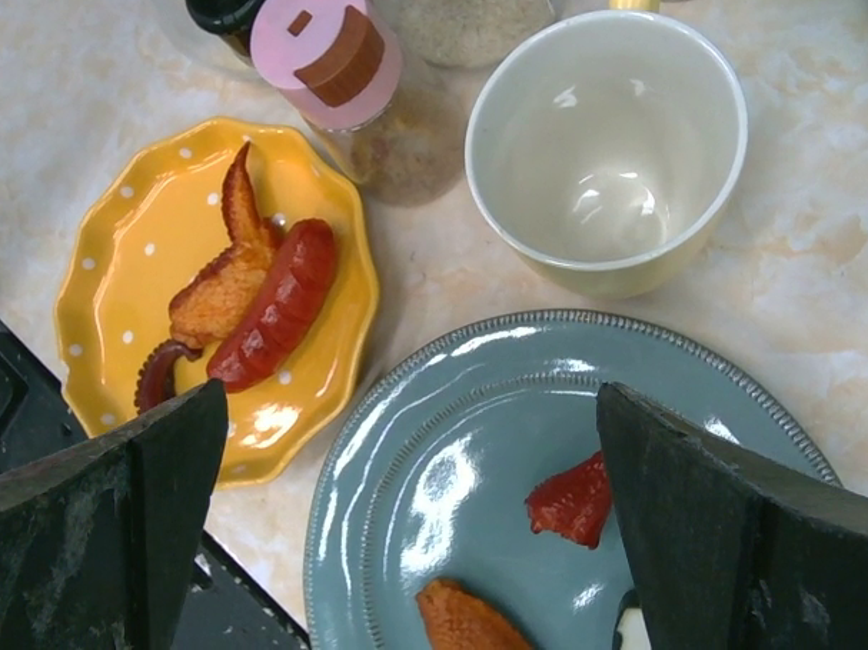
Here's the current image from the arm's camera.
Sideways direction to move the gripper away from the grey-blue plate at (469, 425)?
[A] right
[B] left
[B] left

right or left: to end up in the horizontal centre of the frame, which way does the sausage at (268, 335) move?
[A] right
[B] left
[A] right

